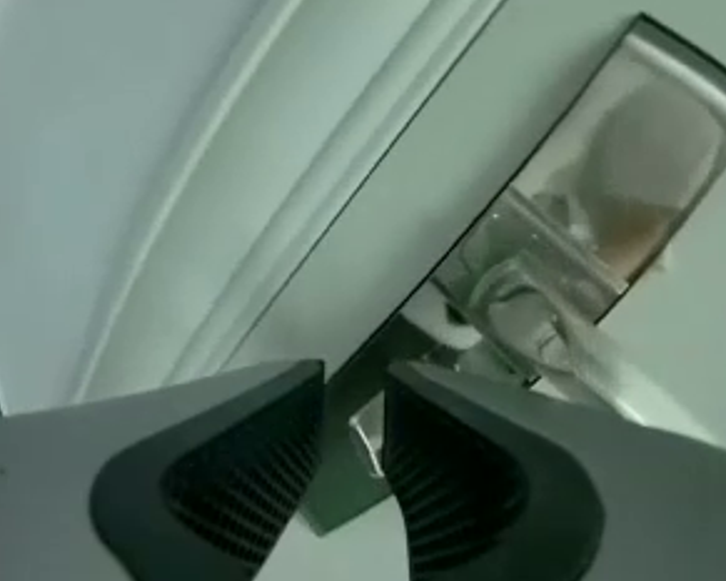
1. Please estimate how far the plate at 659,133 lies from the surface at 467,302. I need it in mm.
107 millimetres
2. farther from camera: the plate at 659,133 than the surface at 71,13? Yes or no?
no
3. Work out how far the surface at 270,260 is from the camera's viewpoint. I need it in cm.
22.6 centimetres
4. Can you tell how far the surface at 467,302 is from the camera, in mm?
166 millimetres
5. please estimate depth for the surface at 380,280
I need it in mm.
197 millimetres
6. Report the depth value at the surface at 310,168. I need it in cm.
20.0 centimetres
